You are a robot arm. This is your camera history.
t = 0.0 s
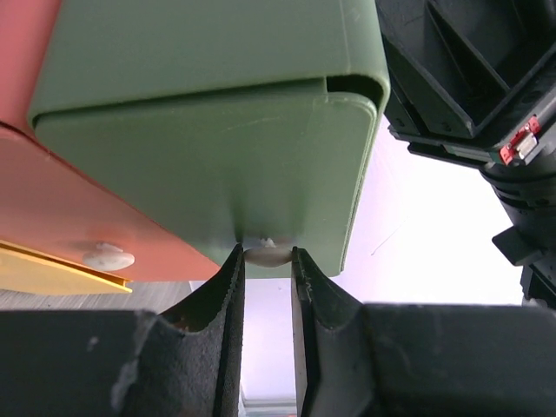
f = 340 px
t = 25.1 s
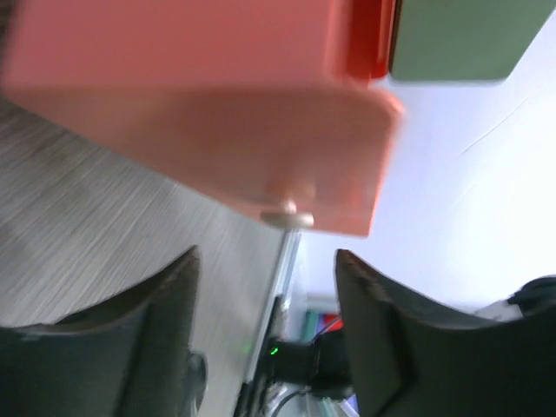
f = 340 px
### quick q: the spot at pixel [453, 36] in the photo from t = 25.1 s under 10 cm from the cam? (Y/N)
N

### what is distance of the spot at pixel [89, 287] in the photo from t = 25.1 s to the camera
Estimated at 17.3 cm.

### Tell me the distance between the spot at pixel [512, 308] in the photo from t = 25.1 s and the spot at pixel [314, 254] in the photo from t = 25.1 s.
47.8 cm

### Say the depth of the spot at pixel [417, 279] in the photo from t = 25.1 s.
The spot at pixel [417, 279] in the photo from t = 25.1 s sits about 78.3 cm away.

